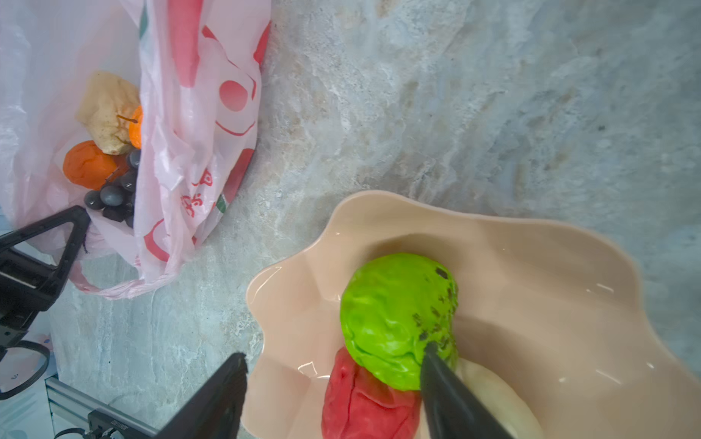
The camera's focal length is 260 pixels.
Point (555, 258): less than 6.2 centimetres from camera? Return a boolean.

false

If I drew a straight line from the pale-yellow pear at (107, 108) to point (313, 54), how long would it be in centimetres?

I get 21.6 centimetres.

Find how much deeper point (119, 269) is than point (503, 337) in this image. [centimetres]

Roughly 18.5 centimetres farther from the camera.

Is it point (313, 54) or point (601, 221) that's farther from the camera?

Point (313, 54) is the farther one.

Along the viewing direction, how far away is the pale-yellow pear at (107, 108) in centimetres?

24.0 centimetres, roughly.

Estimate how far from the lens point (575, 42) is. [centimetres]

15.2 centimetres.

